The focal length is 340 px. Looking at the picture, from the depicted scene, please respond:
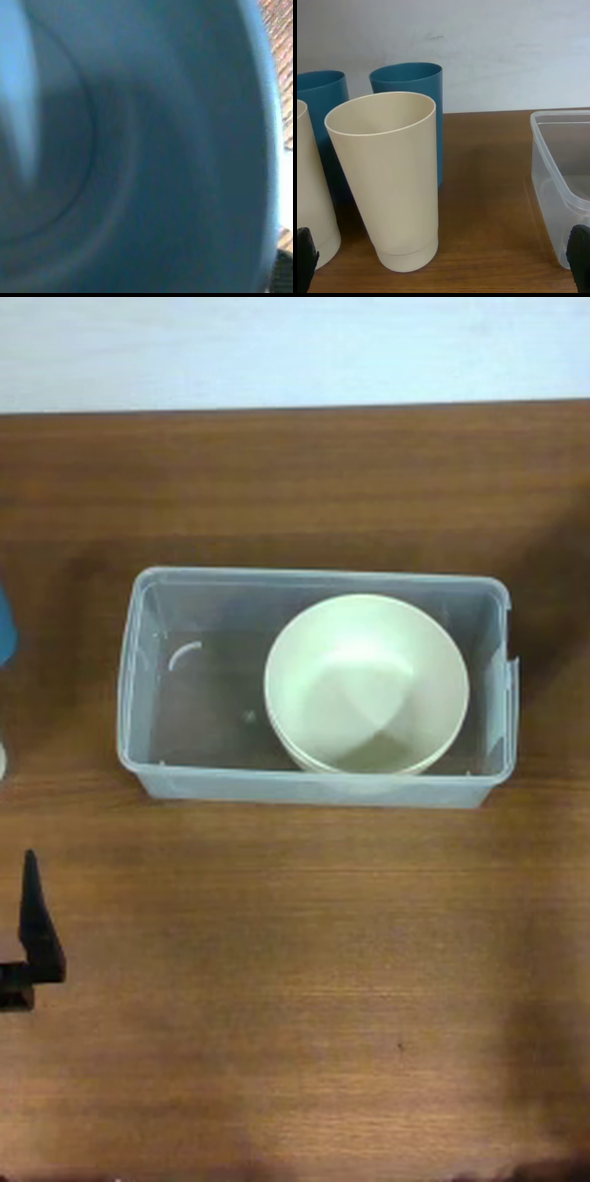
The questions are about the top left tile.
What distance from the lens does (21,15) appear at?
104 mm

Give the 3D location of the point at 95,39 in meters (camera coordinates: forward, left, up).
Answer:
(0.102, 0.016, 0.032)

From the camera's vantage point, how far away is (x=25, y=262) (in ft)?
0.408

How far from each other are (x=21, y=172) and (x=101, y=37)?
0.184 ft

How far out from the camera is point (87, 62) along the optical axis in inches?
4.19

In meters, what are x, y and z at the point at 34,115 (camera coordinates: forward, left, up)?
(0.114, 0.039, 0.011)

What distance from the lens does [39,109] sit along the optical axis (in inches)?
4.46

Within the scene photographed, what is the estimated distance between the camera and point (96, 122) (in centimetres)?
11.3

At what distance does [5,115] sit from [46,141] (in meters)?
0.017

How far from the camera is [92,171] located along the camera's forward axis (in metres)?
0.117

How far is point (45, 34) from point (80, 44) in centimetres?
1.3

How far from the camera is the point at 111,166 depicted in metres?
0.113

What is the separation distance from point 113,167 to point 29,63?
0.044m

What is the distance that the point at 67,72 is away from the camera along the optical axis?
109 millimetres

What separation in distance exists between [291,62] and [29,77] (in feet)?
0.270

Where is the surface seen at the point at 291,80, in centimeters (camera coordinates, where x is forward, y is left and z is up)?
(11.3, -4.3, 2.0)

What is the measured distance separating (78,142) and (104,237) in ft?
0.108

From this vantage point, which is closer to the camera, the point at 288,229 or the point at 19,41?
the point at 19,41

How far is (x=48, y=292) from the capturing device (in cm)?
11.6
